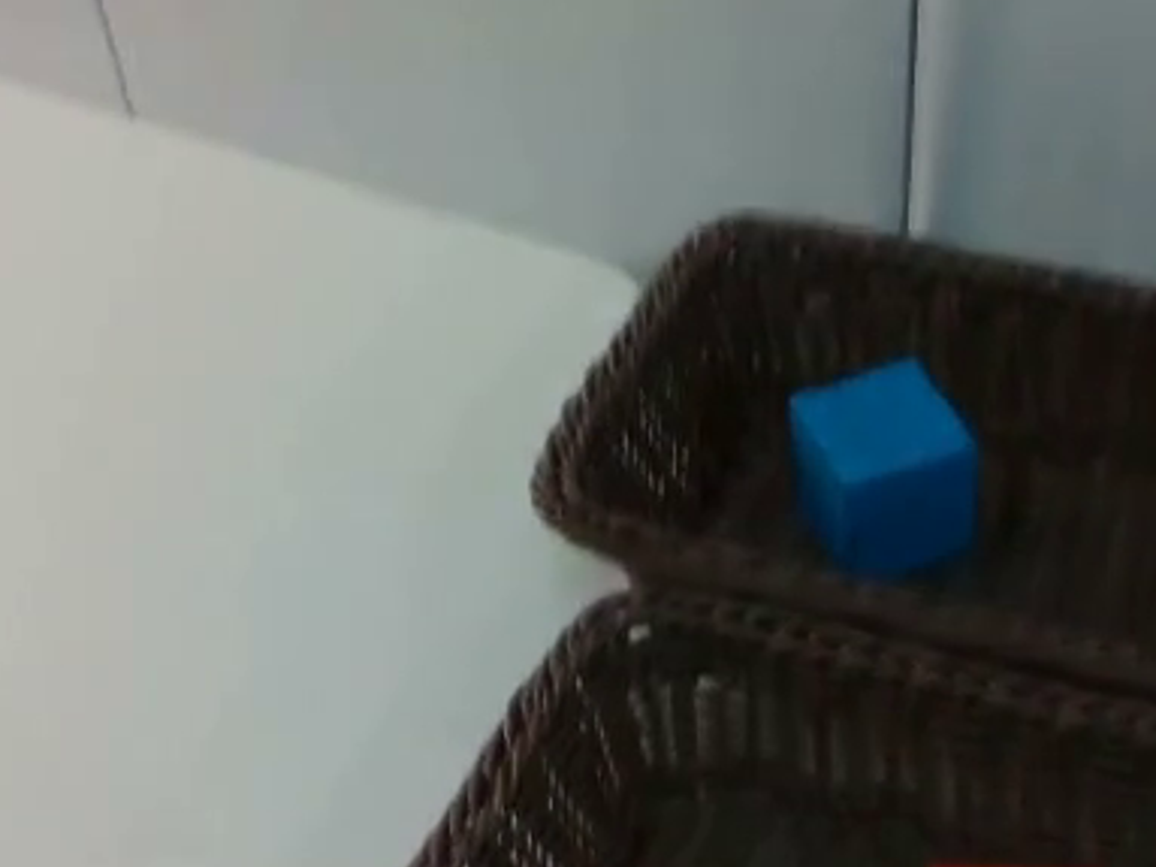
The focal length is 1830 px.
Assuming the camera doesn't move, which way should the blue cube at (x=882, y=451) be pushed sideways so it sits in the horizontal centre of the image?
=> left
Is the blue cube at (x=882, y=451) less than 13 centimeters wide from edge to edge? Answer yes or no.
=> yes
